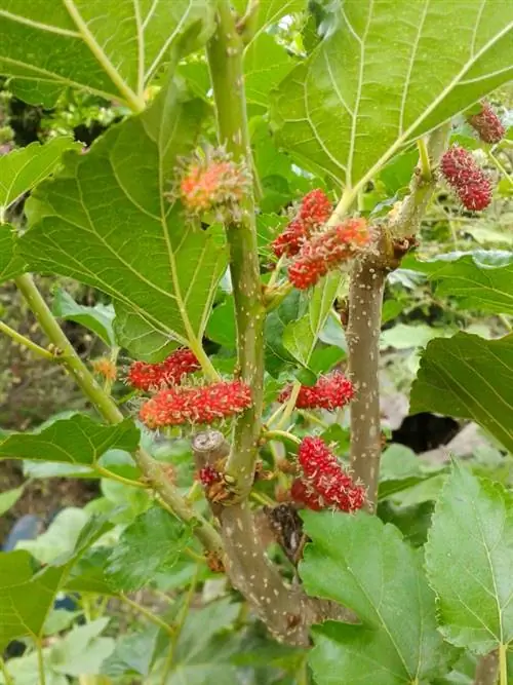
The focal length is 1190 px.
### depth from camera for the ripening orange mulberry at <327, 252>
29.1 cm

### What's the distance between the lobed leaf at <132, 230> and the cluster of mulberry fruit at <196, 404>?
4.7 cm

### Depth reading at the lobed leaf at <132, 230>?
30.0 cm

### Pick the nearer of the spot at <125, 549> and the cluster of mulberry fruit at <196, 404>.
the cluster of mulberry fruit at <196, 404>

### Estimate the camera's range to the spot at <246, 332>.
31.1 cm

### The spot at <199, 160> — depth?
28.1 cm

